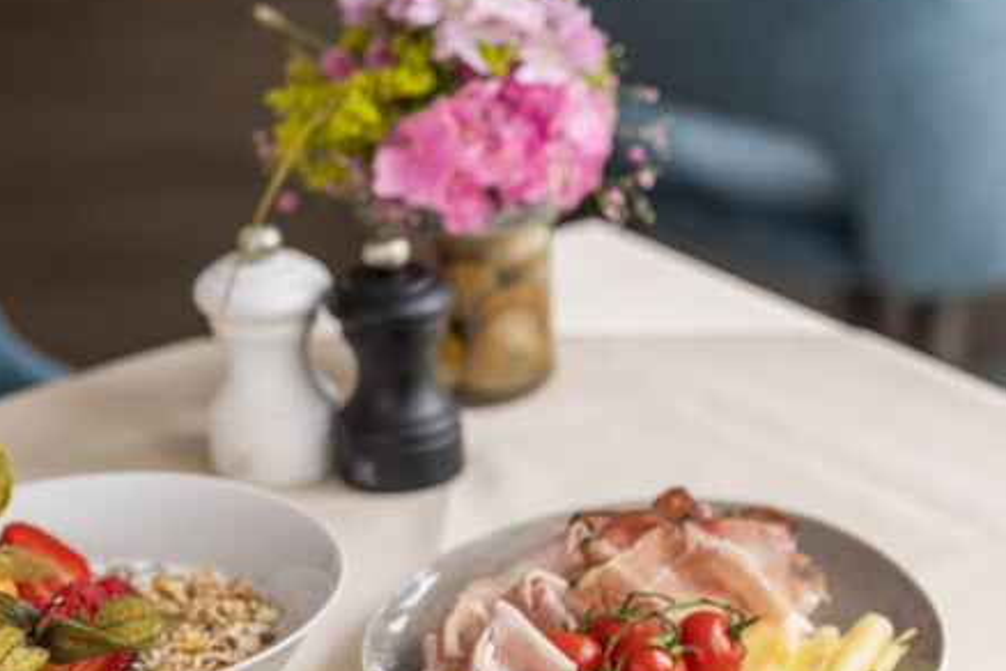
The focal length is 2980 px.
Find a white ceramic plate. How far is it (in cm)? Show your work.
Position in the image: (511, 543)
Edge pixels: (364, 658), (942, 649)
Apparent size = √((942 - 364)² + (658 - 649)²) = 578 px
True size ≈ 21.8 cm
Depth = focal length · true size / apparent size = 2980 · 21.8 / 578 = 112.4 cm
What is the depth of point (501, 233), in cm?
131.2
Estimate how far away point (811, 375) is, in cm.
140.1
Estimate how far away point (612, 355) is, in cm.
142.6
